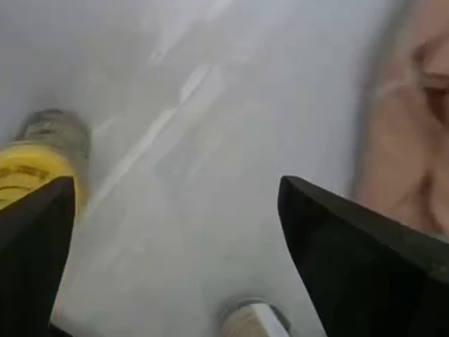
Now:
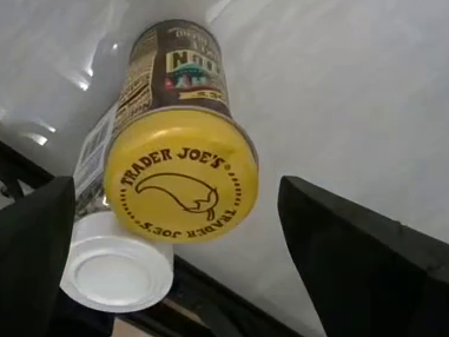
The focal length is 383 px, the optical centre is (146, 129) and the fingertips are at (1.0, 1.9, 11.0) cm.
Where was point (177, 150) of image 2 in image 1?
[13, 168]
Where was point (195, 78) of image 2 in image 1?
[44, 133]
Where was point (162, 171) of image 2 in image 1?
[1, 185]
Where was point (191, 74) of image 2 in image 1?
[42, 131]
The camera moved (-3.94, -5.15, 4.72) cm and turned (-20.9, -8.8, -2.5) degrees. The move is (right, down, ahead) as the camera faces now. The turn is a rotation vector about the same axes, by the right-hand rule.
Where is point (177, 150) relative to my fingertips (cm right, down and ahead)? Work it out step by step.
In image 1: (13, 168)
Lens distortion: small
Corrected for the turn = (13, 168) rotated by (20.9, 8.8, 2.5) degrees = (75, 22)
Shift in y = 22 - 150 = -128 px
Pixels from centre = 22 - 129 = -107 px
Depth = (focal length × move down - pixels from centre × move ahead) / shift = (383 × (-5.15) - (-107) × 4.72) / (-128) = (-1972.45 - (-505.04)) / (-128) = -1467.41 / (-128) = 11.5 cm
Right of the camera = (x - centre x) × depth / focal length = (177 - 146) × 11.5 / 383 = 0.9 cm
Down from the camera = (y - centre y) × depth / focal length = (150 - 129) × 11.5 / 383 = 0.6 cm
From the fingertips = (right, down, depth) - fingertips = (0.9, 0.6, 11.5) - (1.0, 1.9, 11.0) = (-0.1, -1.3, 0.5) cm
Would closing now pinch that exact spot? maybe
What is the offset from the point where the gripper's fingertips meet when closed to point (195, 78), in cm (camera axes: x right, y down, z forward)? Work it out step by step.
In image 1: (44, 133)
Lens distortion: small
Corrected for the turn = (44, 133) rotated by (20.9, 8.8, 2.5) degrees = (104, -14)
Shift in y = -14 - 78 = -92 px
Pixels from centre = -14 - 129 = -143 px
Depth = (focal length × move down - pixels from centre × move ahead) / shift = (383 × (-5.15) - (-143) × 4.72) / (-92) = (-1972.45 - (-674.96)) / (-92) = -1297.49 / (-92) = 14.1 cm
Right of the camera = (x - centre x) × depth / focal length = (195 - 146) × 14.1 / 383 = 1.8 cm
Down from the camera = (y - centre y) × depth / focal length = (78 - 129) × 14.1 / 383 = -1.9 cm
From the fingertips = (right, down, depth) - fingertips = (1.8, -1.9, 14.1) - (1.0, 1.9, 11.0) = (0.8, -3.8, 3.1) cm
Would closing now pinch that exact spot? no
